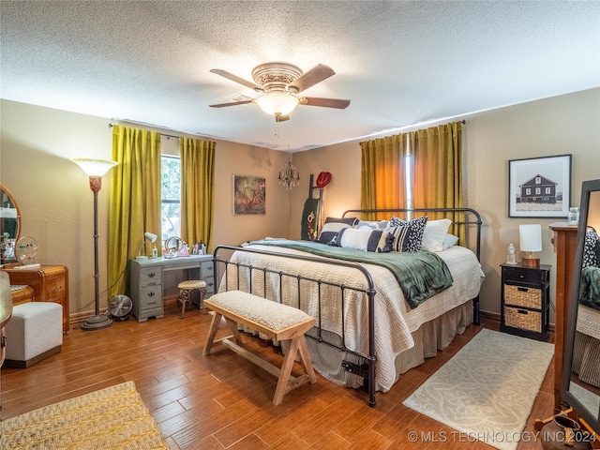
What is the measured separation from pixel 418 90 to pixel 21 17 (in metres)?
2.92

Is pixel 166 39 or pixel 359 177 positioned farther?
pixel 359 177

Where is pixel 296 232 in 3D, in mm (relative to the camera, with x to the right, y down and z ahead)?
(-62, 151, 5715)

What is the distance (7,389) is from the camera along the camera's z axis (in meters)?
2.13

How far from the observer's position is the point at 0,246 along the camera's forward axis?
9.91 feet

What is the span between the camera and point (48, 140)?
3301 millimetres

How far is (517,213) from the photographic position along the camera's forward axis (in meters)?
3.27

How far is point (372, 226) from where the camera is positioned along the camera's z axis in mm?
3875

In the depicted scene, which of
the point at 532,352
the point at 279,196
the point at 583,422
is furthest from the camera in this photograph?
the point at 279,196

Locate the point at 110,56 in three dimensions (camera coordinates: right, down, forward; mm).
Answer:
(-1375, -1219, 2191)

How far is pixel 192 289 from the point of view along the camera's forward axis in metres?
3.72

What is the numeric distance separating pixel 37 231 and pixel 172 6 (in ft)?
9.68

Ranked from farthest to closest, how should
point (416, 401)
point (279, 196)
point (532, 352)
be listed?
point (279, 196), point (532, 352), point (416, 401)

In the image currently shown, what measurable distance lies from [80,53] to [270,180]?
3.46m

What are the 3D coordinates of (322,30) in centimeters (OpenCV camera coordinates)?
(14, -120, 186)

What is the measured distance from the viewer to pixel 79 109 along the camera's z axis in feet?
10.9

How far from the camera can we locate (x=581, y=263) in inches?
53.2

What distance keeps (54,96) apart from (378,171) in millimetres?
3786

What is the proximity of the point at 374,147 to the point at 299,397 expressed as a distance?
134 inches

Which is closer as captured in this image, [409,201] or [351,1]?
[351,1]

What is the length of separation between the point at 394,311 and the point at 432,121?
280 cm

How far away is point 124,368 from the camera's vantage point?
2441mm

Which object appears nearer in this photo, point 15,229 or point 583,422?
point 583,422
